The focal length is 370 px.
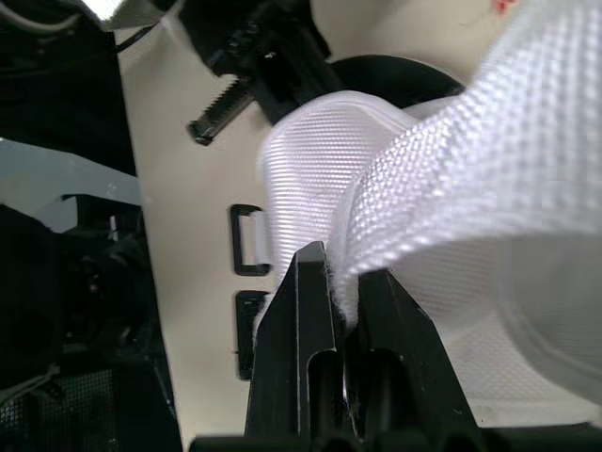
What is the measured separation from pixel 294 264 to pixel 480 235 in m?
0.039

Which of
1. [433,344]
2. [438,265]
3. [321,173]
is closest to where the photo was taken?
[433,344]

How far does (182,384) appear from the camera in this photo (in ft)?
0.744

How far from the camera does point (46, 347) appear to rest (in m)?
0.252

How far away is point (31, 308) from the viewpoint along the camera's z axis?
0.817 ft

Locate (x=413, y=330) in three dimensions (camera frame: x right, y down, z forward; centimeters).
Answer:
(2.0, 1.9, 6.7)

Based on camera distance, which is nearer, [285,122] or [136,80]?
[285,122]

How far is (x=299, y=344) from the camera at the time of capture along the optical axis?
6.3cm

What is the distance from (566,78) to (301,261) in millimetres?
69

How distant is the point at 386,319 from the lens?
67mm

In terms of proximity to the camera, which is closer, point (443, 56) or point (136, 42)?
point (443, 56)

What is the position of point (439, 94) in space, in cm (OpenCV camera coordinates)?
(5.7, -5.6, 15.2)

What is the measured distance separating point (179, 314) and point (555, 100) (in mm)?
223

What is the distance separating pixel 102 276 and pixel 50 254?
0.191 ft

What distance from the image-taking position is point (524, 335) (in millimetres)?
106

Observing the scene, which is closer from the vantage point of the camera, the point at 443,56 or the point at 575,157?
the point at 575,157

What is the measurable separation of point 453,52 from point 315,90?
0.066 metres

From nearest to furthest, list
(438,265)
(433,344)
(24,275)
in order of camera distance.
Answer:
(433,344), (438,265), (24,275)

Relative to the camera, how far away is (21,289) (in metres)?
0.246

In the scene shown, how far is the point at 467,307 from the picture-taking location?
105mm

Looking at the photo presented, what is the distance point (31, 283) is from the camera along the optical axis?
25.4 cm

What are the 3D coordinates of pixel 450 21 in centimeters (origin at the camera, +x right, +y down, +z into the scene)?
(6.6, -9.3, 16.3)
